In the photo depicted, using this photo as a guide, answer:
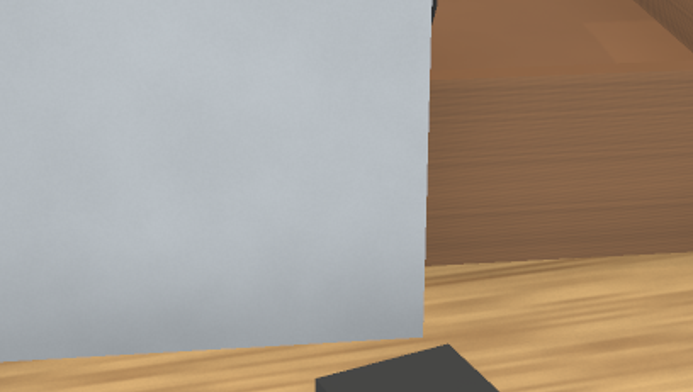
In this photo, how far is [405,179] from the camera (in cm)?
34.4

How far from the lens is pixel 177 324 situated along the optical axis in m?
0.355

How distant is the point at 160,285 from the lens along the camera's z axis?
349 mm

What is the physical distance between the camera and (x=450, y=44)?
0.556 meters

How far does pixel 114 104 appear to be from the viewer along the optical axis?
0.327 m

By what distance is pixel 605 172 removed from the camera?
37.3 cm

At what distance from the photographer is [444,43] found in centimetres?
55.8
